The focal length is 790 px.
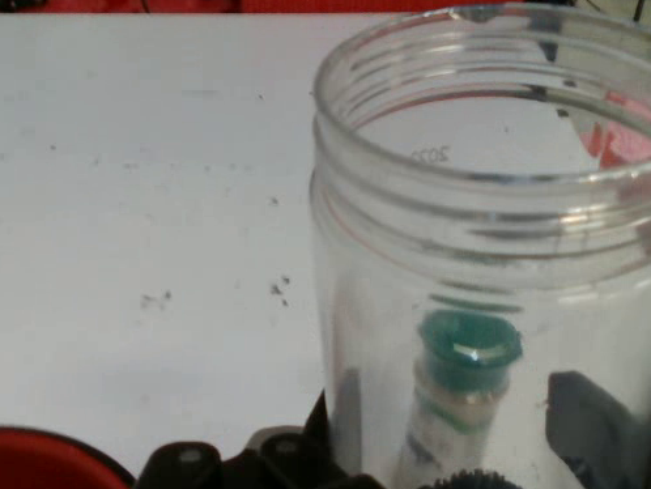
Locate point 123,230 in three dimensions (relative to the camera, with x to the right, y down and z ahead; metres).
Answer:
(-0.129, -0.009, 0.505)

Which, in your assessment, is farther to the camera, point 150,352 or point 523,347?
point 150,352

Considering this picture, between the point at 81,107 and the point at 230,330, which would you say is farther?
the point at 81,107

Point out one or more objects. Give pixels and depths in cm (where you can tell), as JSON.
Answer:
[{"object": "jar", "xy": [505, 256]}, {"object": "bottle", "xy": [458, 386], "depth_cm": 12.2}]

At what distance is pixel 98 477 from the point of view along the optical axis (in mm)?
283

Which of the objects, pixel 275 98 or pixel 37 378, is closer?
pixel 37 378

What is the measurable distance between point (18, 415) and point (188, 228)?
0.168 m

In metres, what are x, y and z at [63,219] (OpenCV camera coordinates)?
(-0.171, -0.017, 0.515)

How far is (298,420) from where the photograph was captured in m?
0.381

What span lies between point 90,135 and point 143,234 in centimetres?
14.1

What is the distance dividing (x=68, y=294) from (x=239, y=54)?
340 mm

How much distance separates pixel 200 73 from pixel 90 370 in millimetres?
353

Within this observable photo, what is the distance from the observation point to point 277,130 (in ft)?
2.008

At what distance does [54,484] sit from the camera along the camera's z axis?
29.6cm

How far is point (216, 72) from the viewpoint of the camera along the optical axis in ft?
2.265

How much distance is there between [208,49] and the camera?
2.394 feet

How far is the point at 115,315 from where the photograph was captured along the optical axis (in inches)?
17.39

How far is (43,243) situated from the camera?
493 mm
